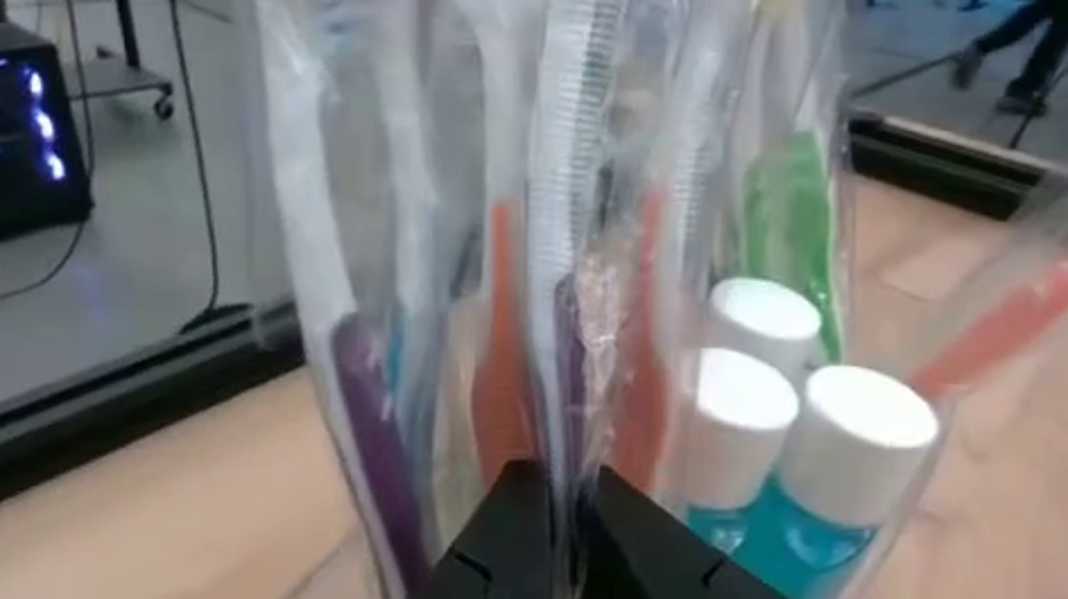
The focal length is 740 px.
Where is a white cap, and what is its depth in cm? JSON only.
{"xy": [865, 432], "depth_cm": 11.8}
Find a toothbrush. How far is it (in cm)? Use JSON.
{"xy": [342, 349], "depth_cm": 9.1}
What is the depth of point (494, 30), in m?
0.09
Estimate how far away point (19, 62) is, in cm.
184.0
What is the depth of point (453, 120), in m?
0.09
